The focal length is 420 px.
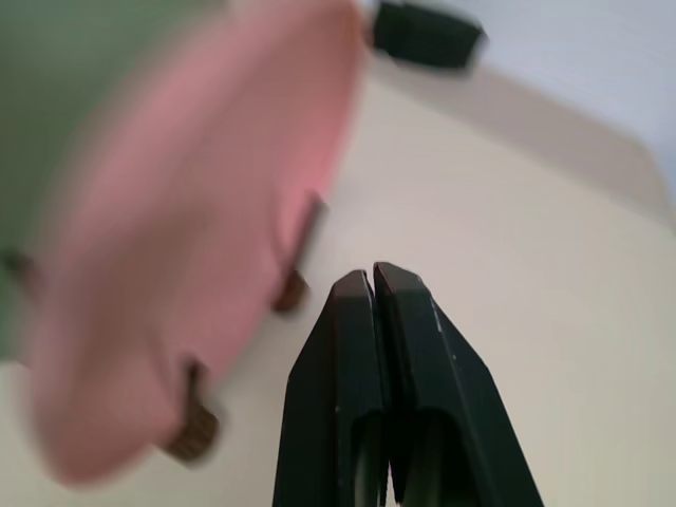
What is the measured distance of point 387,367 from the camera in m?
0.07

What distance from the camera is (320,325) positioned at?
0.07m

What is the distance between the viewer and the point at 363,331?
69 mm

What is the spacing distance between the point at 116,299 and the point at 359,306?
0.175 ft

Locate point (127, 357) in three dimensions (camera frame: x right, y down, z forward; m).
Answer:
(-0.050, 0.025, 0.100)

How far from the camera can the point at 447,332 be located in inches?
2.72

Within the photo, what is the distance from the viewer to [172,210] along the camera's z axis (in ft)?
0.30

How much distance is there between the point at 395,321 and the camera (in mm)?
72

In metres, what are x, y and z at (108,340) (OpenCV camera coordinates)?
(-0.050, 0.019, 0.092)

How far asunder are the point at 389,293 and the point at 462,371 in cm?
2.0

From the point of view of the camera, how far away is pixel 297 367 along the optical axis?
6.7 cm

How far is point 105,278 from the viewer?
8.3 cm

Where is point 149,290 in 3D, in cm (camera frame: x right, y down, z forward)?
(-4.4, 0.9, 9.9)

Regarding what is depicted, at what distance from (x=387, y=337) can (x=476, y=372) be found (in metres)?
0.02

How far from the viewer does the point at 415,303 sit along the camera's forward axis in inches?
2.87

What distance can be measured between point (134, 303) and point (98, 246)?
22 millimetres
